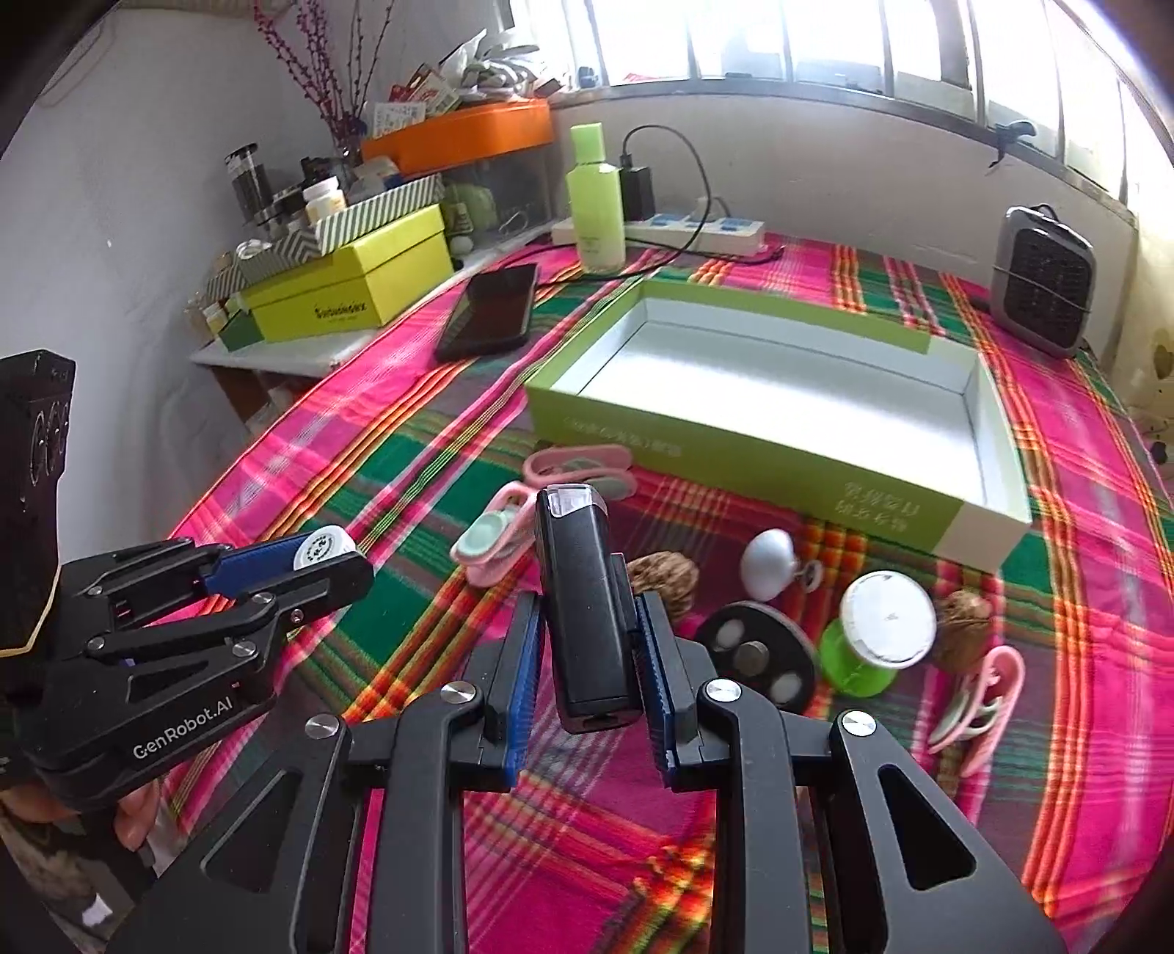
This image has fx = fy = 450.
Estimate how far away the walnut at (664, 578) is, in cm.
15.2
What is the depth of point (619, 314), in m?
0.278
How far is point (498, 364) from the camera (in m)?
0.308
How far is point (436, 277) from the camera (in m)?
0.476
